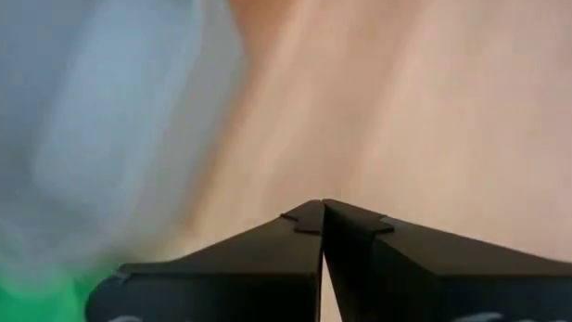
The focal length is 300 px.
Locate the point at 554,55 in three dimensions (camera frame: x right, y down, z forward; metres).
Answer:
(0.182, -0.071, 0.198)

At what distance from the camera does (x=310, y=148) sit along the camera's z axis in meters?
0.219

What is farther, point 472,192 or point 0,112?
point 0,112

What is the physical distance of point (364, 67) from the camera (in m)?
0.219

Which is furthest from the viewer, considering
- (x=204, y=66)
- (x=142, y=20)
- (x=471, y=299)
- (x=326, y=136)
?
(x=142, y=20)

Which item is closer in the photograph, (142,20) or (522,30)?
(522,30)

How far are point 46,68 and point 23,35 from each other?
0.087 ft

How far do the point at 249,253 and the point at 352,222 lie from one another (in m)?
0.034

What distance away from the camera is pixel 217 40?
200mm

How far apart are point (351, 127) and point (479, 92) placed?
0.296ft

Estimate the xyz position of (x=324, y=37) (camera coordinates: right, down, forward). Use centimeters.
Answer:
(2.9, -9.3, 22.7)

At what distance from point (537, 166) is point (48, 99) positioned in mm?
372

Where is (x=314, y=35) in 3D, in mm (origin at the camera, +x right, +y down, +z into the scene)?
(22, -95, 228)

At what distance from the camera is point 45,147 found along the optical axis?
253 millimetres

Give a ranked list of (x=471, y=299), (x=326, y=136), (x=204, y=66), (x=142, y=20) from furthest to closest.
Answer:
(x=142, y=20) > (x=326, y=136) > (x=204, y=66) > (x=471, y=299)

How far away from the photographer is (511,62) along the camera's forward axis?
0.664 feet

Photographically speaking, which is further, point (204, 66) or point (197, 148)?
point (197, 148)

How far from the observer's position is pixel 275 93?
22.8 cm

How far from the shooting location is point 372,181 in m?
0.209

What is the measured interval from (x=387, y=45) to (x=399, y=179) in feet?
0.323

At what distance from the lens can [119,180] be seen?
241 millimetres

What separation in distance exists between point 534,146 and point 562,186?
30 mm

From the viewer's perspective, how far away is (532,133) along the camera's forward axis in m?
0.195
